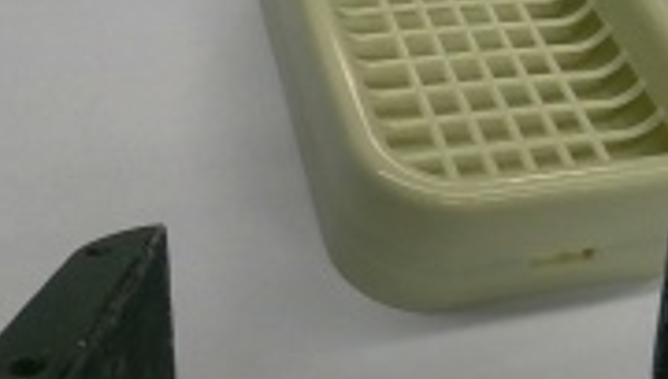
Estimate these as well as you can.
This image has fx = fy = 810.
What's the range from the camera to the spot at <220, 295>?
=> About 0.165 meters
How far does the soap dish @ <499, 68> lie from the point of view of this shot?
=> About 0.192 meters
Which is farther from the spot the photo was taken from, the spot at <265, 161> or the spot at <113, 339>?
=> The spot at <265, 161>
The spot at <113, 5> vs the spot at <113, 165>: is the first one farther from the camera? Return a boolean.
=> True
Give the depth of the spot at <651, 68> relative to the camera.
=> About 0.179 meters
The spot at <317, 16> is how far from the camera?
=> About 0.174 meters
